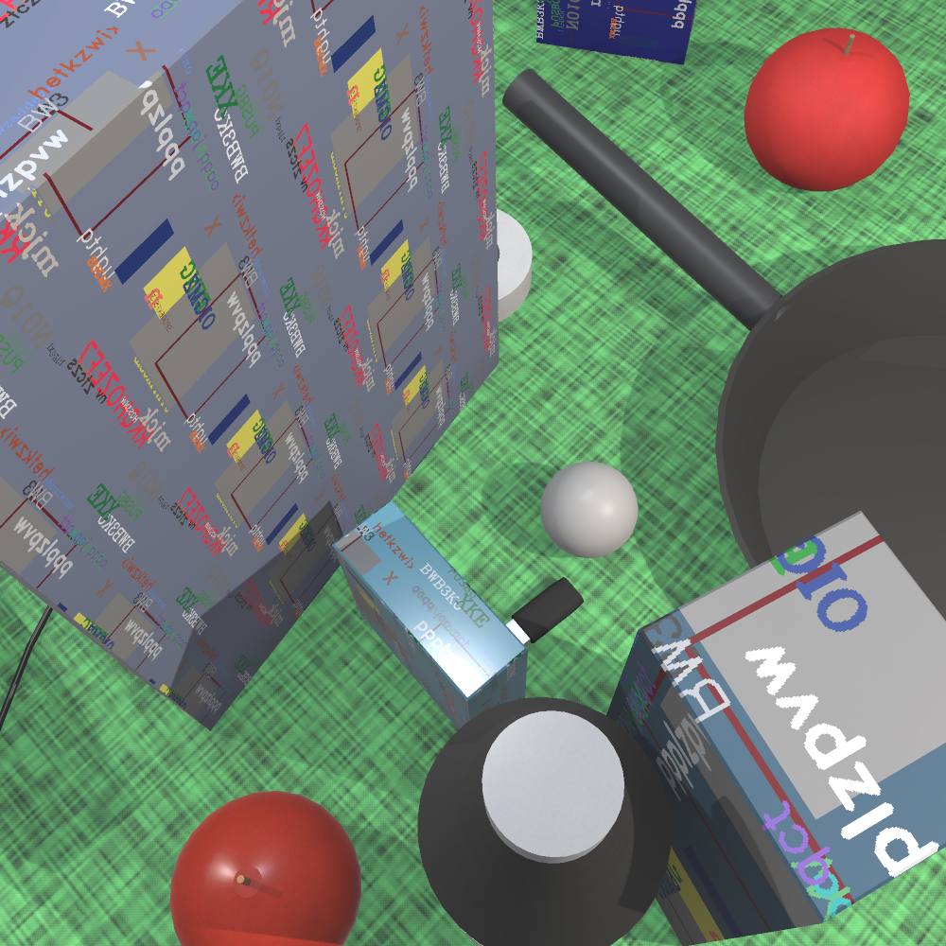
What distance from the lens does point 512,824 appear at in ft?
0.698

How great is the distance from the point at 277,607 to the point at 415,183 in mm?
187

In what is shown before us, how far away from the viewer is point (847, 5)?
61.7 centimetres

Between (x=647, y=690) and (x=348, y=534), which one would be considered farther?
(x=348, y=534)

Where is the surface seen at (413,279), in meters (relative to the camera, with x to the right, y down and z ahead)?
(-0.022, -0.071, 0.378)

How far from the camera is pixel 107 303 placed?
241mm

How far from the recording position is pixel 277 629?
442mm

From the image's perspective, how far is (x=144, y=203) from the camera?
0.768ft

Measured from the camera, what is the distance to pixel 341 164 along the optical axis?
296 millimetres

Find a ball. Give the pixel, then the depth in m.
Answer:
(588, 509), 0.432 m

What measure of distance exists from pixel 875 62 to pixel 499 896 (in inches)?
17.10

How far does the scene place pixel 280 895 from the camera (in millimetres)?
349

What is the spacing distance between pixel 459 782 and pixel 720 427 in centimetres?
23.6

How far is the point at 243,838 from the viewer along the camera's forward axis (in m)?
0.358

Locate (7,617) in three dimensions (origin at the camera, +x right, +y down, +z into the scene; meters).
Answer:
(-0.210, 0.065, 0.462)

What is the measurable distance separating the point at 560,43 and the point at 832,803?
1.646ft

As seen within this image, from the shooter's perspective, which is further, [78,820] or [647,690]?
[78,820]

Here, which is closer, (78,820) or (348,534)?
(348,534)

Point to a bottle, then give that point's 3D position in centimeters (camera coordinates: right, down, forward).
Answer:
(544, 819), at (1.5, 7.2, 21.3)
